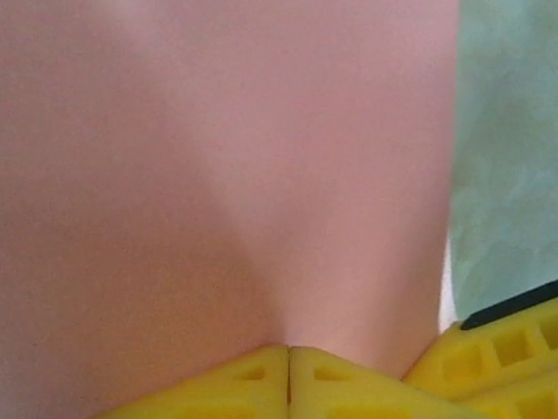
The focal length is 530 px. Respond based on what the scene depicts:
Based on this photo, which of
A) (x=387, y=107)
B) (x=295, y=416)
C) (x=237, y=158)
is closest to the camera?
(x=295, y=416)

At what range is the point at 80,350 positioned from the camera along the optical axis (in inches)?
3.20

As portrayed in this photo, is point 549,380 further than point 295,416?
Yes

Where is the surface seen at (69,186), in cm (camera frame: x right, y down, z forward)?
(-3.0, -0.3, 7.6)

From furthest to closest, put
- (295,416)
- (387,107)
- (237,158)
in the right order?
(387,107) → (237,158) → (295,416)

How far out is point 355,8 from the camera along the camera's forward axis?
0.102 meters

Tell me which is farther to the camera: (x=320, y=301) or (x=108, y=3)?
(x=320, y=301)

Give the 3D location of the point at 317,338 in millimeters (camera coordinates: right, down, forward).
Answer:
(8, 27, 112)

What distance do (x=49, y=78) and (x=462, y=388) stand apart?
104mm

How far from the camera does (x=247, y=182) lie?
94 mm

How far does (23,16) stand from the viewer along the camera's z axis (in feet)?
0.223

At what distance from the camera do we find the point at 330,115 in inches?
4.05

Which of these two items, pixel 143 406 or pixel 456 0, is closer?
pixel 143 406

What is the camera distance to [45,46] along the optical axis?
7.0 cm

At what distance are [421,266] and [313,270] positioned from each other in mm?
35

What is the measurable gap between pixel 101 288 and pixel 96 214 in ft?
0.038

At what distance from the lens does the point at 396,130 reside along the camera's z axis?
115 millimetres

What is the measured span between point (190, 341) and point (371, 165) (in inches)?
2.02

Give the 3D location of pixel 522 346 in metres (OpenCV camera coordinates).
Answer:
(0.055, 0.031, 0.121)

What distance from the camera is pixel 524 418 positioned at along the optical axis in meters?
0.105

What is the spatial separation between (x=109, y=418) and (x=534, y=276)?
0.459ft

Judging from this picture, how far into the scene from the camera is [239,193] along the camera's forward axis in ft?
0.306
